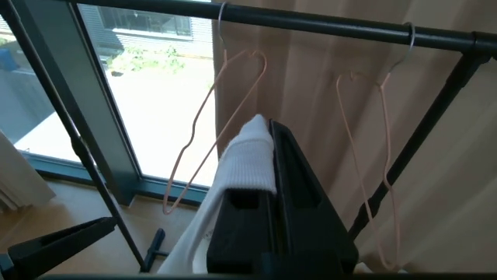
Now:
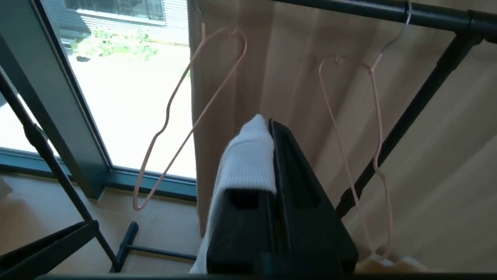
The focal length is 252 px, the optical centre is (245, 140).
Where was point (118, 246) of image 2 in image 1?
[146, 251]
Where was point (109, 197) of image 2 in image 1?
[139, 204]
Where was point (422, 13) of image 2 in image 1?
[426, 36]
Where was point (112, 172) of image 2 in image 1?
[141, 180]
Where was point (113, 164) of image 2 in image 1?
[143, 173]
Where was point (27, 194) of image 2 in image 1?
[67, 199]
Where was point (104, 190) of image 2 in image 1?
[134, 198]
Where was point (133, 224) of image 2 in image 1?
[160, 231]
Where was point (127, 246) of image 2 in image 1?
[154, 252]
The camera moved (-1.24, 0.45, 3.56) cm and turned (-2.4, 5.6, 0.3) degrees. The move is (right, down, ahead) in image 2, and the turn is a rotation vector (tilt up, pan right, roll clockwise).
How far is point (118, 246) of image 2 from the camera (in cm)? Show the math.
Same point in image 1: (146, 251)
Lens distortion: small
Corrected for the turn = (146, 251) rotated by (2.4, -5.6, -0.3) degrees = (119, 244)
Disparity in y = 244 − 246 = -2 px, too small to triangulate
Estimated depth ≈ 122.2 cm
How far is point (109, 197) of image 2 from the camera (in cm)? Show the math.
Same point in image 1: (139, 204)
Lens distortion: small
Corrected for the turn = (139, 204) rotated by (2.4, -5.6, -0.3) degrees = (110, 196)
Disparity in x = 110 − 109 = 1 px, too small to triangulate
Estimated depth ≈ 138.2 cm
